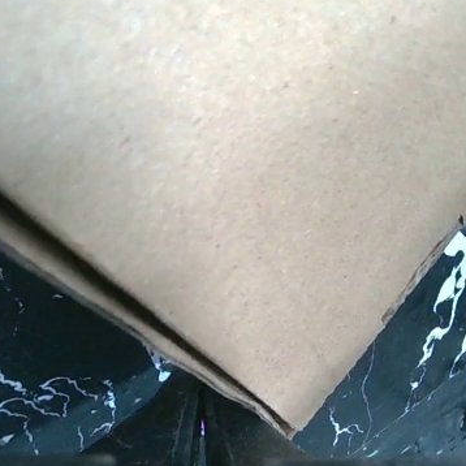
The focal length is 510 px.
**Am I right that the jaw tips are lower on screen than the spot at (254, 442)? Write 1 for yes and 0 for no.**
0

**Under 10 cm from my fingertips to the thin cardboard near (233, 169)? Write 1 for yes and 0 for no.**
1

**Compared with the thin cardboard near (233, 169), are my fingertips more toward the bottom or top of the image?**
bottom

